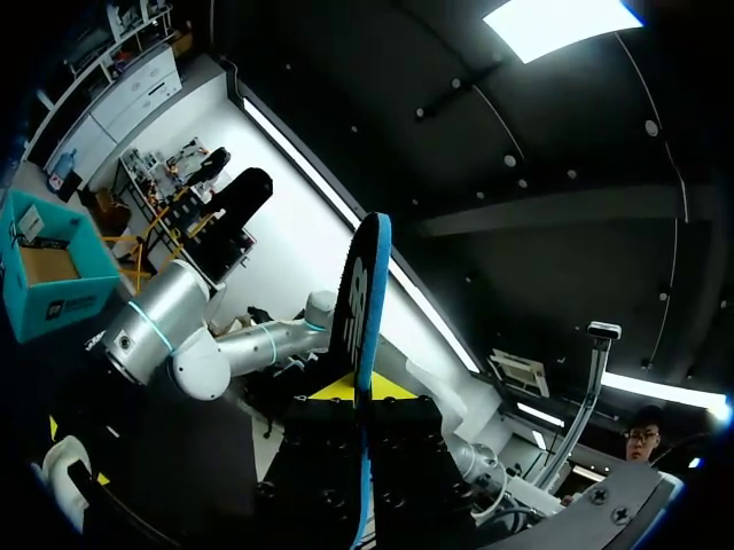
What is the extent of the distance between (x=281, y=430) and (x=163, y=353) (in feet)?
8.867

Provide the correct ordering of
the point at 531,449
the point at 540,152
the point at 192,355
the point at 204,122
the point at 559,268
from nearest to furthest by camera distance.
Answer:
the point at 192,355, the point at 540,152, the point at 559,268, the point at 204,122, the point at 531,449

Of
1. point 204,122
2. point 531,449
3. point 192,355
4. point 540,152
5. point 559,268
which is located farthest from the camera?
point 531,449

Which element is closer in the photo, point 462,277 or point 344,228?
point 344,228

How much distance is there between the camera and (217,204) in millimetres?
1677

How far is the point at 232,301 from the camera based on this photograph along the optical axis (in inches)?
108.14

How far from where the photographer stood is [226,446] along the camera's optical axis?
0.516 m

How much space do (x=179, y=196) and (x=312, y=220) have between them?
181.5cm

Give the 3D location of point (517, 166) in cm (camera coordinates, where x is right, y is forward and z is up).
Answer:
(137.0, 168.1, 102.7)

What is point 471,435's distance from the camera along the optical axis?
4086 mm

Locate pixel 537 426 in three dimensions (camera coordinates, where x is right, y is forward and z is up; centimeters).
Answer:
(421.6, 399.1, -357.1)

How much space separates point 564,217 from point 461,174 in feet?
4.196

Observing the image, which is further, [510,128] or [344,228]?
[344,228]

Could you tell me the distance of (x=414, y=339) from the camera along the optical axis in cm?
392.5

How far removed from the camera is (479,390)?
4366mm

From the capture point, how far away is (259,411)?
229.9cm

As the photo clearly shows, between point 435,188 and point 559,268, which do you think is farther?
point 435,188

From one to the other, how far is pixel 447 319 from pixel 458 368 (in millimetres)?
1514

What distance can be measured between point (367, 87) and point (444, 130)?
1078 millimetres

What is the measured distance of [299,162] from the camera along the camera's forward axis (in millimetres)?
2774

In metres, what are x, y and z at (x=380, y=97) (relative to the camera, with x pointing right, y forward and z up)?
(0.173, 2.196, 2.101)

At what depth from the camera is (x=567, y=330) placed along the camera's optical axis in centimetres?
235.4

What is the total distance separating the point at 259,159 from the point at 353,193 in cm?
143.7
